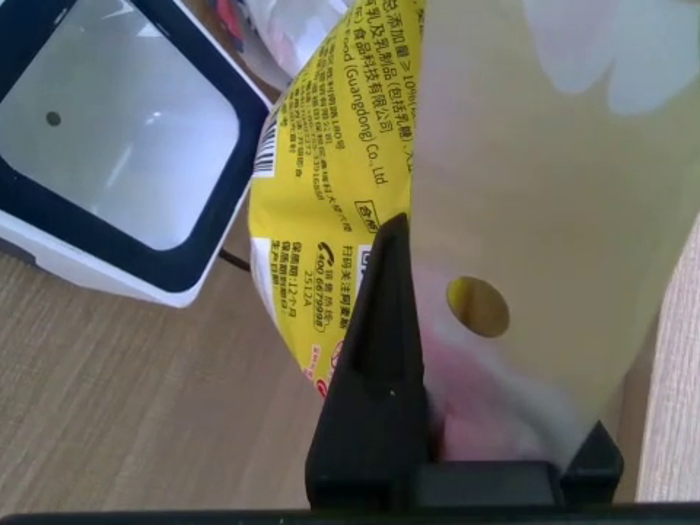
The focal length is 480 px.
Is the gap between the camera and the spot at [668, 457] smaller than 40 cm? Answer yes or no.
yes

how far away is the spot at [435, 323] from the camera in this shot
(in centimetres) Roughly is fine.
7 cm

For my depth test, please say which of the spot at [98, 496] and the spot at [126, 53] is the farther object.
the spot at [98, 496]

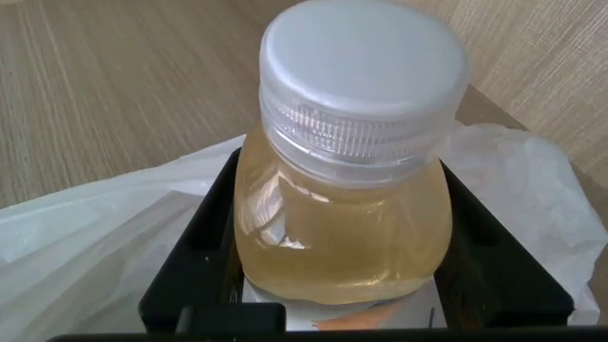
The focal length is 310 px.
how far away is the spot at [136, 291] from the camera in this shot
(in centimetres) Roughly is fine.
18 cm

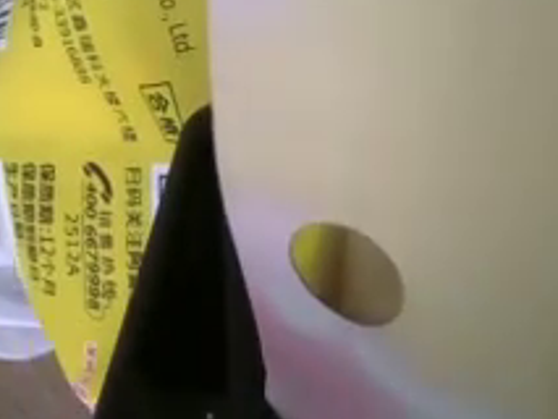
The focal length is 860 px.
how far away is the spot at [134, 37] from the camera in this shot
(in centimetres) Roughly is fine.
12 cm

